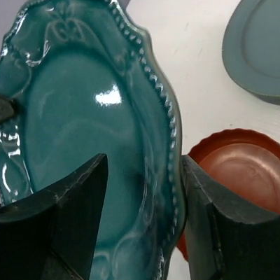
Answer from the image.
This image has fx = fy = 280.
Centering the tool tip on the plate at pixel <76, 100> calls for a sideways translation of 5 cm left.
The camera depth at the plate at pixel <76, 100> is 19 cm.
